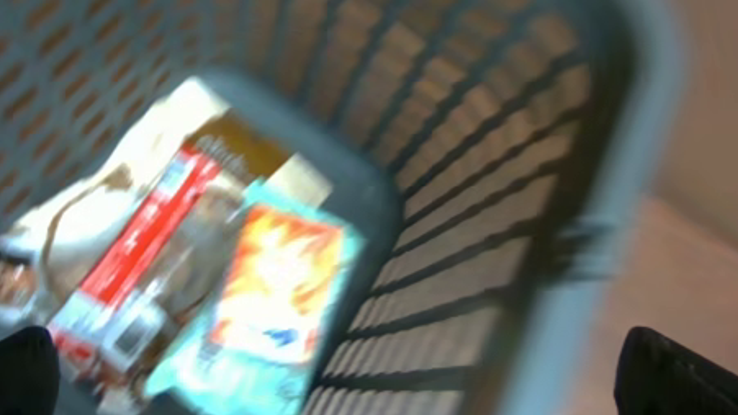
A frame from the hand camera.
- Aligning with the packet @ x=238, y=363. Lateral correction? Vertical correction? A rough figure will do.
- left 47 mm, then down 142 mm
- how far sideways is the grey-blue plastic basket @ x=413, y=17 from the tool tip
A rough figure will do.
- right 53 mm
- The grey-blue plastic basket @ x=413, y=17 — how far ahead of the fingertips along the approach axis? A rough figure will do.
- 272 mm
